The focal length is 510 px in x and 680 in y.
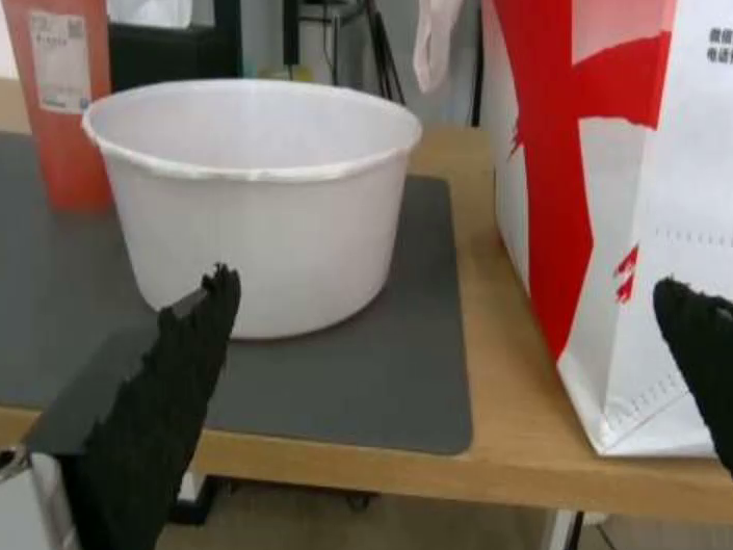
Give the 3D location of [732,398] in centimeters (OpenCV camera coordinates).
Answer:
(7.0, 1.8, 9.0)

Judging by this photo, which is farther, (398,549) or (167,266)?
(398,549)

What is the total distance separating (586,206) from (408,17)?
2950 millimetres

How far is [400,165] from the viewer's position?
0.33m

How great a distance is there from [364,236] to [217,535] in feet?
3.35

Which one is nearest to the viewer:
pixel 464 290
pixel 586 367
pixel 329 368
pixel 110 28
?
pixel 586 367

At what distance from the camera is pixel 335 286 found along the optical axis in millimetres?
332

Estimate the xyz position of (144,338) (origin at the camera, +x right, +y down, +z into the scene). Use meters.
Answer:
(-0.040, 0.009, 0.094)

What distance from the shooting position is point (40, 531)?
6.4 centimetres

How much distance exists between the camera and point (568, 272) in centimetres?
27.5

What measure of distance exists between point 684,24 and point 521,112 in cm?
11.6

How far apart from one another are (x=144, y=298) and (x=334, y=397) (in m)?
0.16

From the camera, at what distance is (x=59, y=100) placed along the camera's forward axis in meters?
0.44

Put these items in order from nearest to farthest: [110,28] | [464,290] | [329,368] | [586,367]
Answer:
[586,367] → [329,368] → [464,290] → [110,28]

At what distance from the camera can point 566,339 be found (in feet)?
0.93

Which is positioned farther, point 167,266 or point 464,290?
point 464,290

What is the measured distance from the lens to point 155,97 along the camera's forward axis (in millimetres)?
421

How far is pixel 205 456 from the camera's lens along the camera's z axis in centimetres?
28.2

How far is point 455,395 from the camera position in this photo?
1.024ft

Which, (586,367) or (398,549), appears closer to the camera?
(586,367)

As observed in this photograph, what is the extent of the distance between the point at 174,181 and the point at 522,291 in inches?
10.88

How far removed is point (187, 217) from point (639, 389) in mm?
254

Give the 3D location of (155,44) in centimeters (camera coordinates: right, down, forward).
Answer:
(-28.8, -23.7, 72.0)
